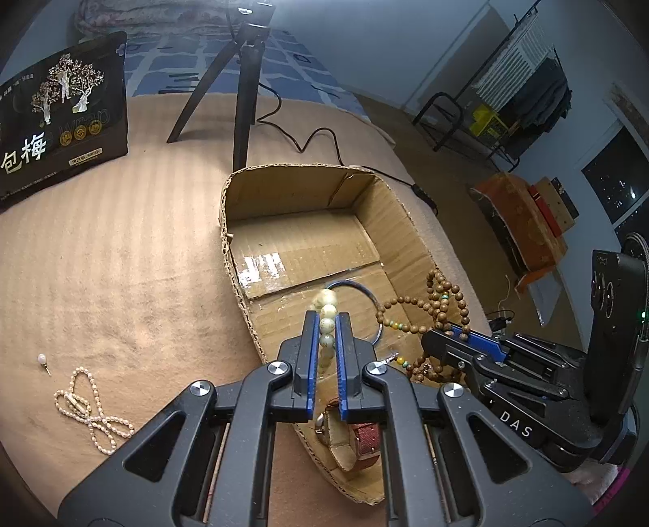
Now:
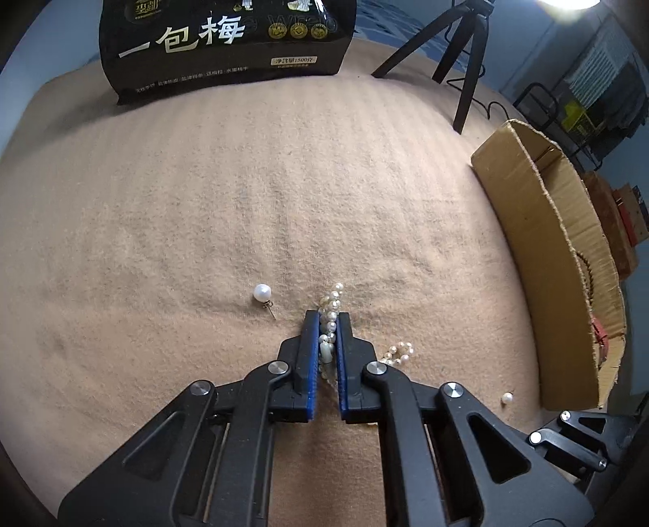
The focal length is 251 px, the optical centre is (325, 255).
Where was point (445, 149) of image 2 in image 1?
[193, 217]
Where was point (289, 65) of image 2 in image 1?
[82, 162]
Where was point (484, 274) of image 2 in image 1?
[195, 348]
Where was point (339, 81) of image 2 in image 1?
[122, 164]
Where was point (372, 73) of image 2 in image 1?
[167, 139]
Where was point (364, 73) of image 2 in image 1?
[156, 143]
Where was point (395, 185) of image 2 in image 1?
[120, 273]
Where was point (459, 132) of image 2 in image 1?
hidden
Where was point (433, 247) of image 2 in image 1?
[142, 327]
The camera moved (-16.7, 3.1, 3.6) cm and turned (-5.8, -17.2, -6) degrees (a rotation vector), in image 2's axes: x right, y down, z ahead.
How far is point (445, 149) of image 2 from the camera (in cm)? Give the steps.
In image 1: (193, 217)
Lens distortion: too large to triangulate
Depth by eye ≈ 20.2 cm
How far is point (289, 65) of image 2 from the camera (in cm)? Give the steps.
In image 1: (82, 162)
Lens distortion: too large to triangulate
Depth by eye ≈ 18.7 cm
